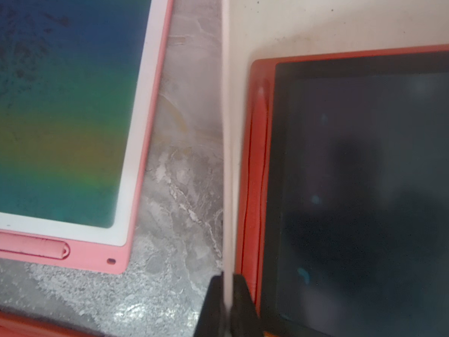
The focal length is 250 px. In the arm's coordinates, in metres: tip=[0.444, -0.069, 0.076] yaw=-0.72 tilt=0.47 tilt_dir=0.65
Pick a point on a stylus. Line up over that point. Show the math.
Stylus: pixel (26, 241)
Going straight down, the gripper lands at: (218, 229)
Gap right in the image ≈ -0.109 m
Gap up in the image ≈ -0.002 m
Image right, in the arm's axes = (cos(yaw), sin(yaw)) = (cos(-0.72), sin(-0.72)) = (0.752, -0.659)
Image up, in the arm's axes = (-sin(yaw), cos(yaw)) = (0.659, 0.752)
Move = gap right × image right + gap up × image up = -0.109 × (0.752, -0.659) + (-0.002) × (0.659, 0.752) = (-0.083, 0.070) m
New position = tip + move = (0.444, -0.069) + (-0.083, 0.070) = (0.361, 0.001) m
Distance to move = √((-0.083)² + 0.070²) = 0.109 m
Already lined up (within 0.02 m)? 0.109 ≥ 0.02, so no
